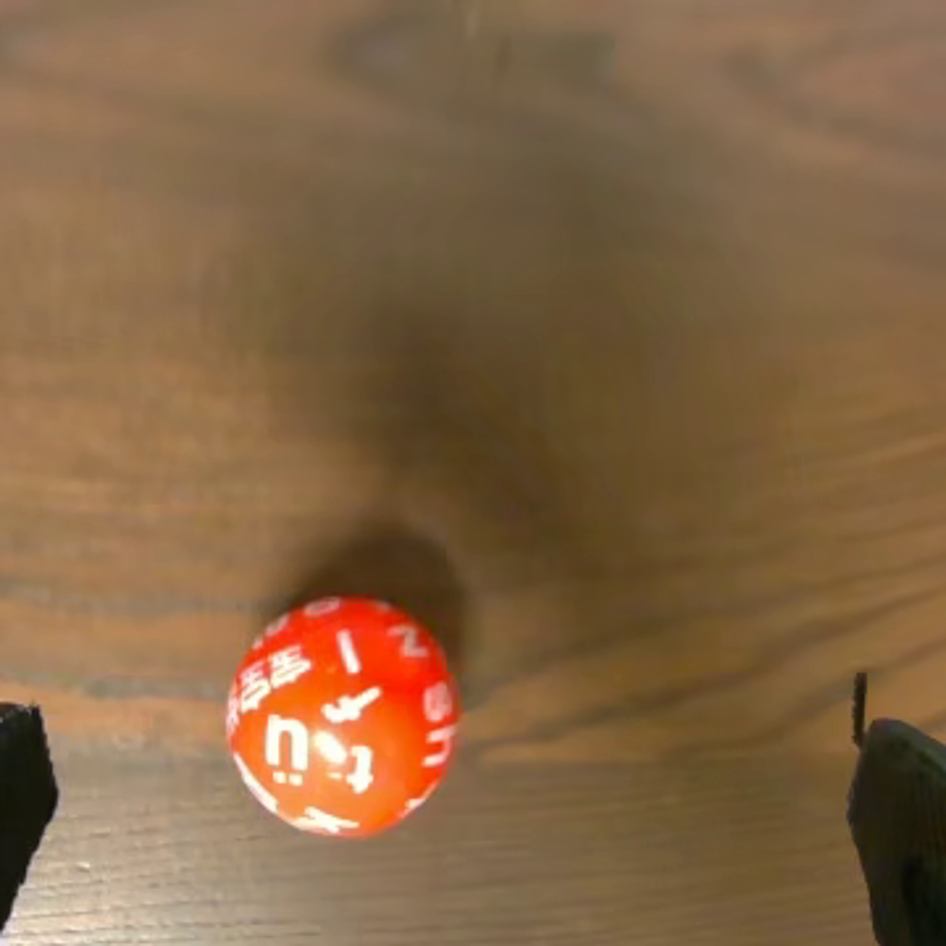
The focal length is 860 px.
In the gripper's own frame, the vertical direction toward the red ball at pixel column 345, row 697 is down.
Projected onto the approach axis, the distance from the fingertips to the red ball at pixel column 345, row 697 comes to 93 millimetres.
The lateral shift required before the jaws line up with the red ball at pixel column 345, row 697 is 23 millimetres left.
